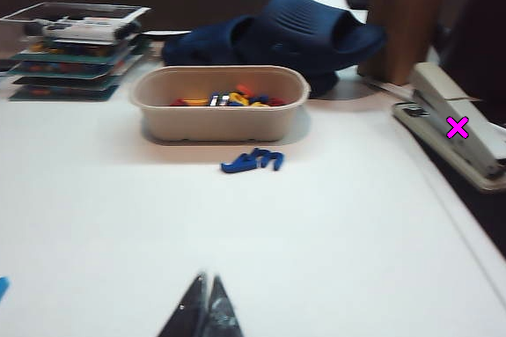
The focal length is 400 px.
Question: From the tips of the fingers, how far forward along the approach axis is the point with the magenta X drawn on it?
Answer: about 26.8 cm

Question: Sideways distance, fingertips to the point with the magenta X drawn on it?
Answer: right by 20.4 cm

